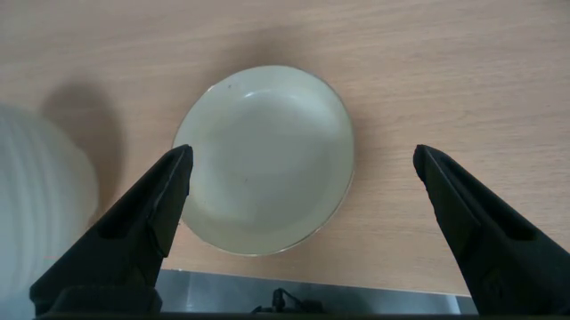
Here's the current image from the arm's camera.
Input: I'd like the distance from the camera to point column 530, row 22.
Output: 23 cm
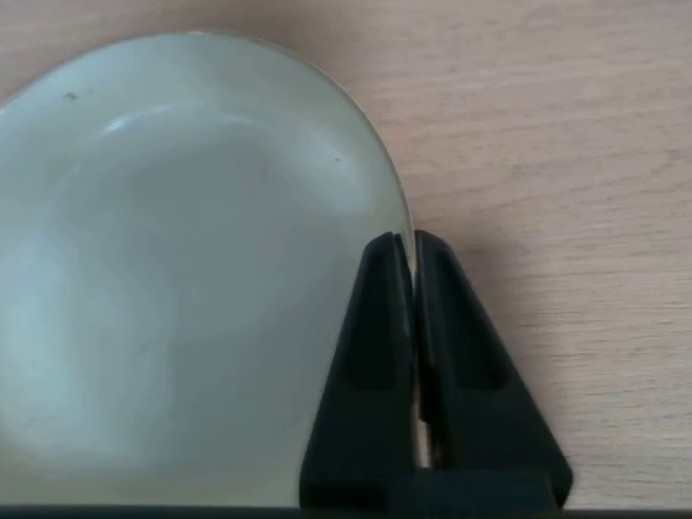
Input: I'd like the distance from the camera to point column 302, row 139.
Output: 15 cm
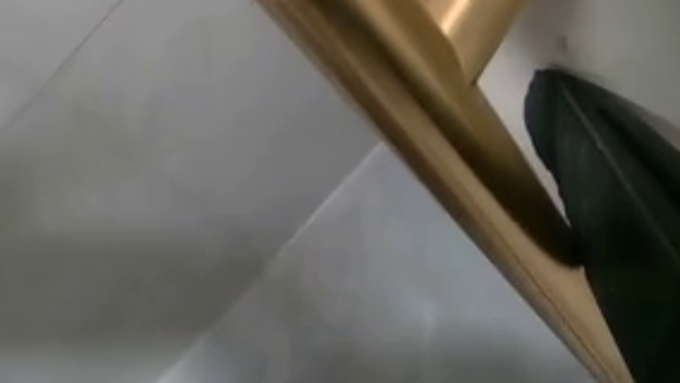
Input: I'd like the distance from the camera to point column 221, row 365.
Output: 97 cm
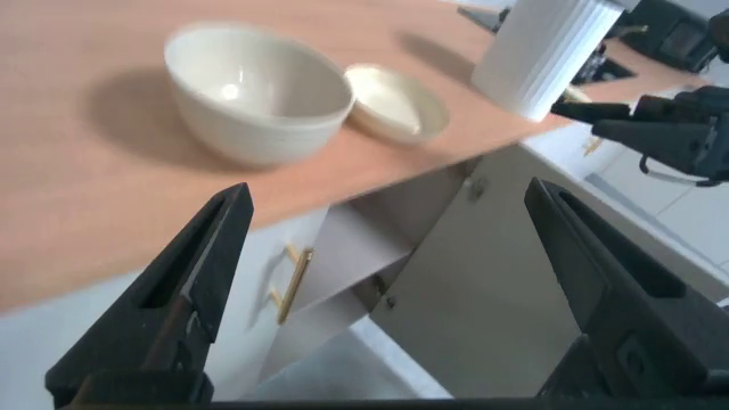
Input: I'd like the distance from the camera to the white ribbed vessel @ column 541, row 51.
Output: 54 cm
